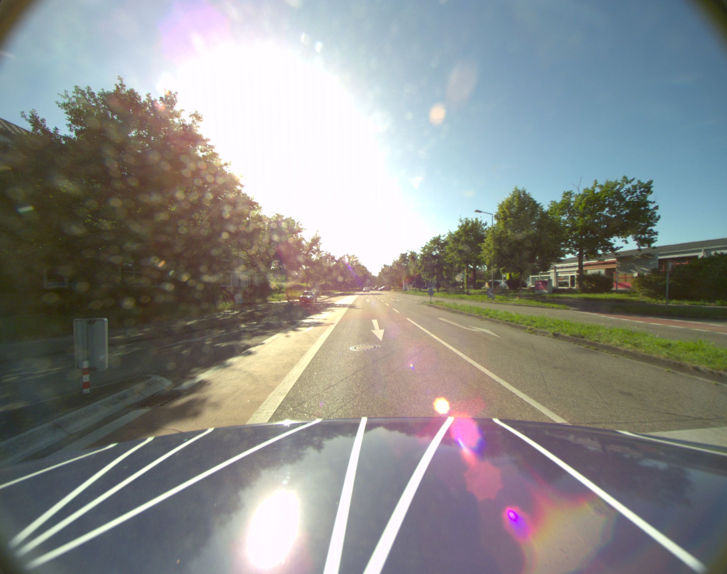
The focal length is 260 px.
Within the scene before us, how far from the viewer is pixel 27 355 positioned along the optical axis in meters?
7.32

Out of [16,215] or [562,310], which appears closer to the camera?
[16,215]

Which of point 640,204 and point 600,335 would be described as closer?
point 600,335

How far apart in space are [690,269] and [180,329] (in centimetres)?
3130

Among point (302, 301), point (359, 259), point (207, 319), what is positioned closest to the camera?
point (207, 319)

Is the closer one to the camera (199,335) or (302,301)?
(199,335)

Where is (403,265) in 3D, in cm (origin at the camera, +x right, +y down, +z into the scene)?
(1040, -665, 6886)

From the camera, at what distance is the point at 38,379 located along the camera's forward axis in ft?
18.3

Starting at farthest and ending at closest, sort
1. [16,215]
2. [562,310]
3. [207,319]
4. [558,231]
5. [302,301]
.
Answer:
1. [302,301]
2. [558,231]
3. [562,310]
4. [207,319]
5. [16,215]

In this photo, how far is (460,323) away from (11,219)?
17.4m

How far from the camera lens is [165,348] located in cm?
824

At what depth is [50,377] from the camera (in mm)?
5686

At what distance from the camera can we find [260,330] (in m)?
11.4

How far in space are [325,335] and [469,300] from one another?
21267 millimetres

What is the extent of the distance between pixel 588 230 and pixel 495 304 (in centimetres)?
1046

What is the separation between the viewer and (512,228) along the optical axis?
20623mm

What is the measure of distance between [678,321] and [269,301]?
111 ft

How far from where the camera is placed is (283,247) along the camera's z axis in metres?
27.5

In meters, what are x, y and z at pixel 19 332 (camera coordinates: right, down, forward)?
(-12.02, 1.50, 8.89)

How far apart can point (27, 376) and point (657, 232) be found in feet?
121

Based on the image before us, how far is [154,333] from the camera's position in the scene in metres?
10.6

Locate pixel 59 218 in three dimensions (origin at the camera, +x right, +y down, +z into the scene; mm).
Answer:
(-11321, -2629, 9456)

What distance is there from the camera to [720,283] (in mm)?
15860
